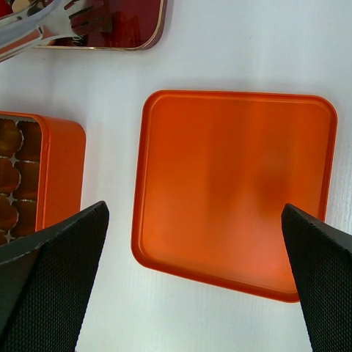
Relative to the end effector, the box at pixel <62, 168> falls on the left.
Looking down the gripper's axis, the fingertips are behind the flat orange lid at pixel <235, 190> by 8.5 centimetres.
The lateral move that lines the hand up with the flat orange lid at pixel <235, 190> is 3.8 centimetres to the right.
